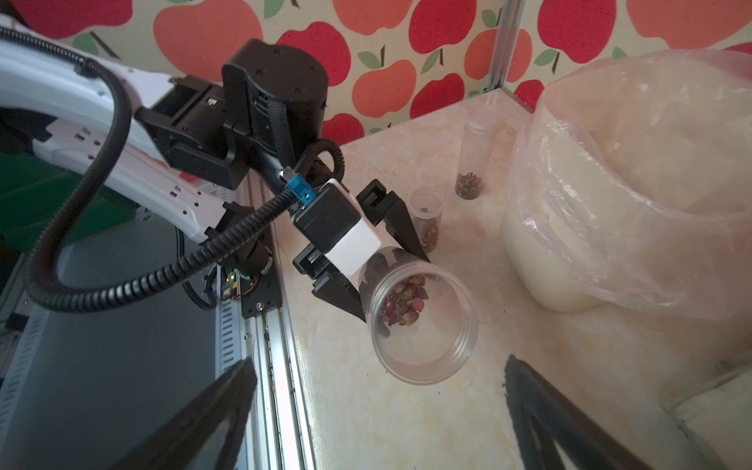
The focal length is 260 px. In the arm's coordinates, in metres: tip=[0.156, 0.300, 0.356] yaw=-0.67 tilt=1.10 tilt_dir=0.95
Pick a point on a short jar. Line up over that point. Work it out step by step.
Short jar: at (426, 216)
Spot straight below the gripper: (402, 420)
Gap right in the picture ≈ 0.052 m
Gap up in the picture ≈ 0.249 m
Picture right, in the arm's axes = (cos(yaw), sin(yaw)) = (cos(-0.67), sin(-0.67)) = (0.784, -0.621)
Picture up, in the arm's axes = (-sin(yaw), cos(yaw)) = (0.621, 0.784)
Move = gap right · picture right + gap up · picture up = 0.052 · (0.784, -0.621) + 0.249 · (0.621, 0.784) = (0.195, 0.163) m
Goal = tip + move = (0.156, 0.300) + (0.195, 0.163) = (0.351, 0.463) m
Distance to move = √(0.195² + 0.163²) = 0.254 m
Lined up already (within 0.02 m)? 0.254 ≥ 0.02, so no
